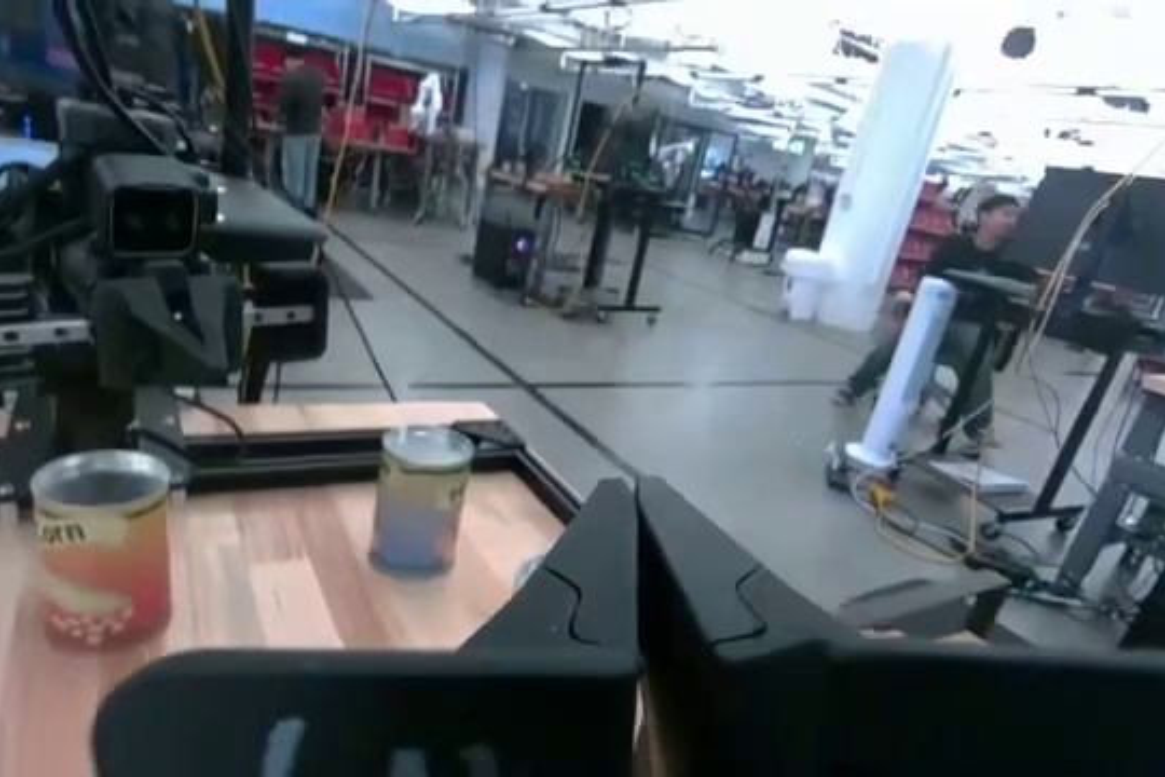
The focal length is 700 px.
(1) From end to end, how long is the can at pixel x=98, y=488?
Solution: Measured end to end, the can at pixel x=98, y=488 is approximately 11.6 centimeters.
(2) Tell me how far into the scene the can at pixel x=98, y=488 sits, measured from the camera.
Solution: The range from the camera to the can at pixel x=98, y=488 is 39.4 centimeters.
